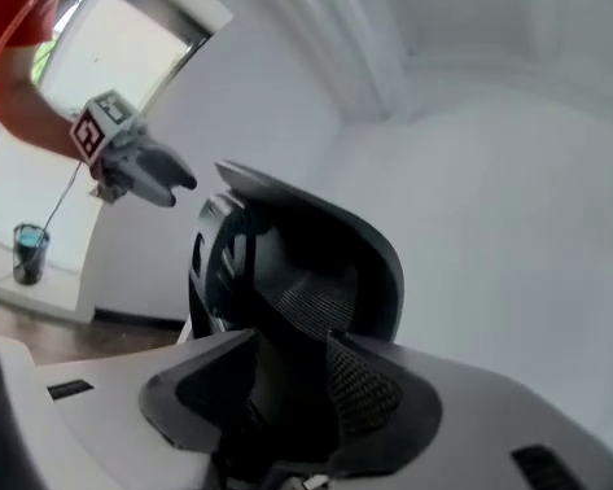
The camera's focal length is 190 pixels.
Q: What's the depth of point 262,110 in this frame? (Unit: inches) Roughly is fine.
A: Roughly 38in.
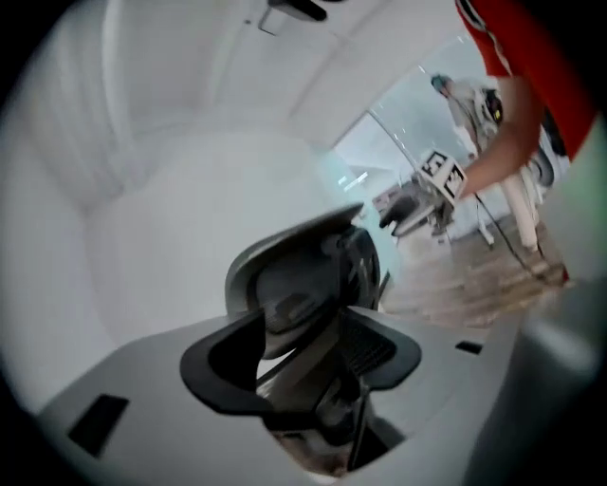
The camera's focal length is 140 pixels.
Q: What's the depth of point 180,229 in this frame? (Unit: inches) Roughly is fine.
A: Roughly 33in.
